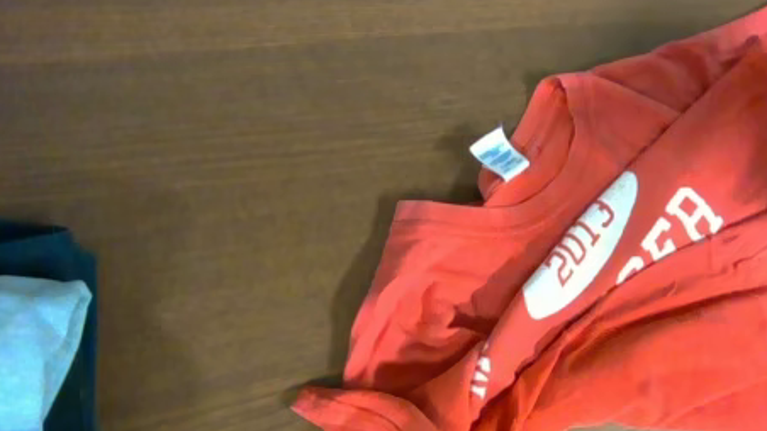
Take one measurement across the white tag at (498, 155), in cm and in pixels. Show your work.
True span ~ 3.9 cm
Edge pixels: (483, 137), (516, 176)
Span in the image = sqrt((516 - 483)**2 + (176 - 137)**2) = 51 px
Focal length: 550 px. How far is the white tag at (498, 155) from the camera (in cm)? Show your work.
Depth = focal length * true span / span in the image = 550 * 3.9 / 51 = 42.1 cm
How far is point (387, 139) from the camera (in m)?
0.413
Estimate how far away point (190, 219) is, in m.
0.370
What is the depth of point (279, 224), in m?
0.383
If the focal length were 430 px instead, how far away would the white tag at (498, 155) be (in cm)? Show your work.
Depth = focal length * true span / span in the image = 430 * 3.9 / 51 = 32.9 cm
